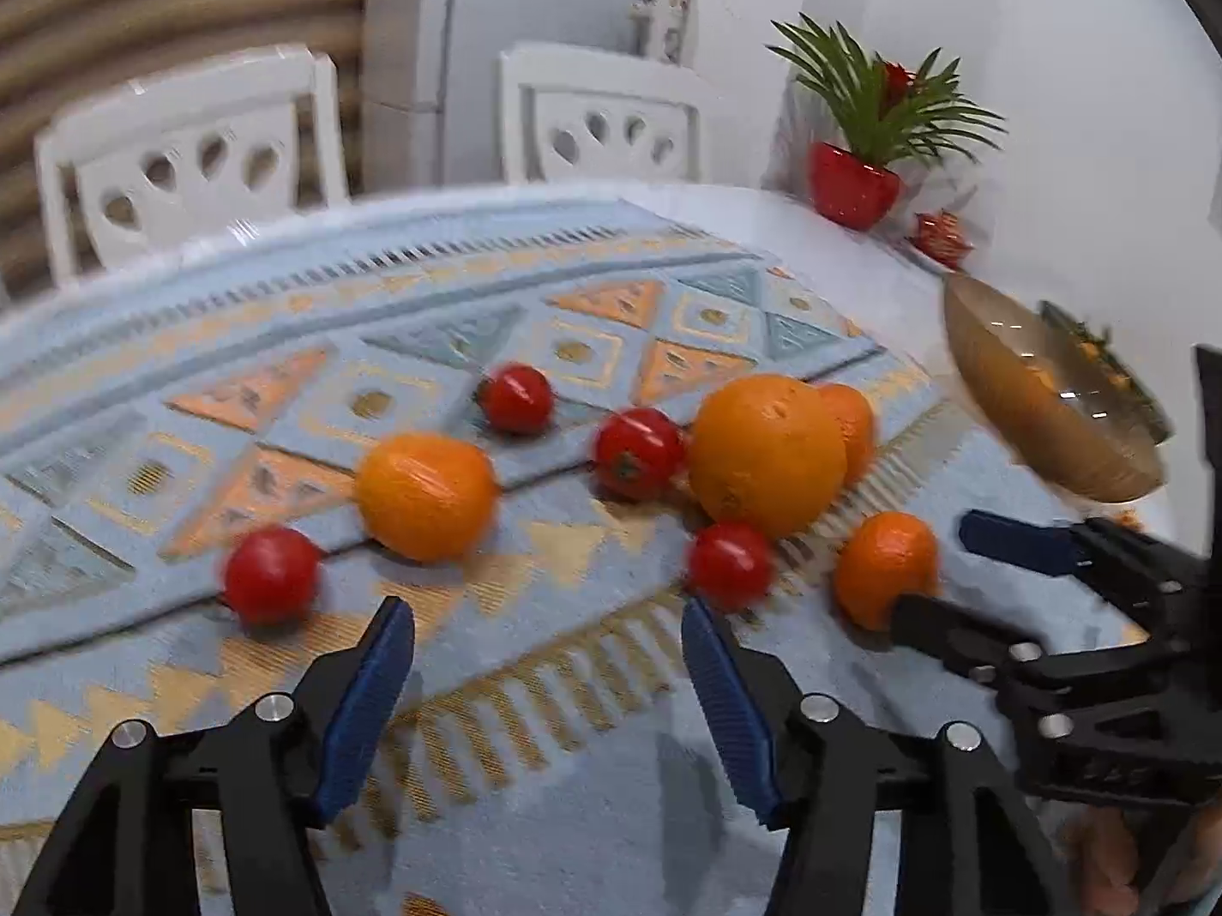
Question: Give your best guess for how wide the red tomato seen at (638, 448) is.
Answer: 3.1 cm

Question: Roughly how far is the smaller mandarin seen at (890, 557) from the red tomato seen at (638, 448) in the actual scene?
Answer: 9.5 cm

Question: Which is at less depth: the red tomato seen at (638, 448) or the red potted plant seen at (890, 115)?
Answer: the red tomato

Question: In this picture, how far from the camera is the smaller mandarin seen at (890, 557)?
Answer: 14.8 cm

